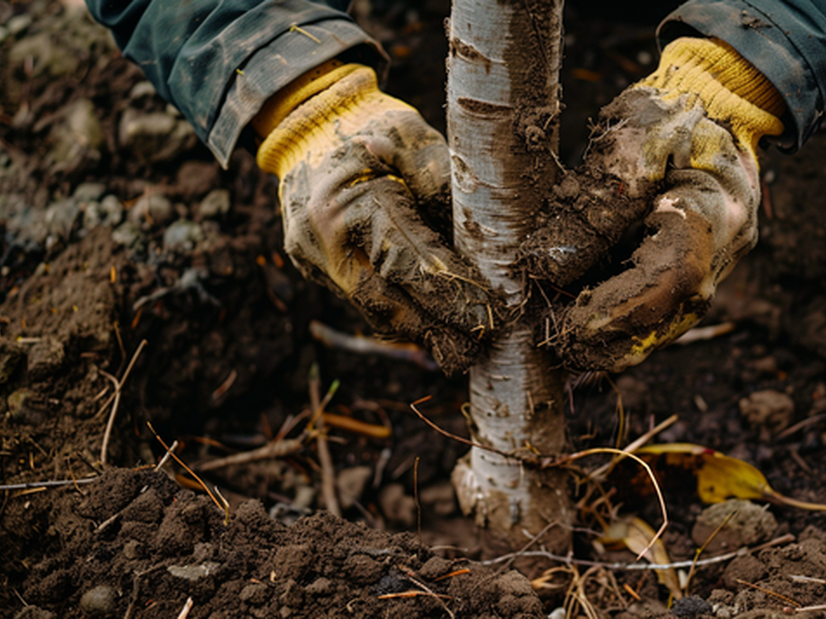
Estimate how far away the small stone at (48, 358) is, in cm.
79.1
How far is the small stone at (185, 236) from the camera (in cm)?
91.0
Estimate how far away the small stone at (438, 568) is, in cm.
71.7
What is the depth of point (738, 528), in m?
0.795
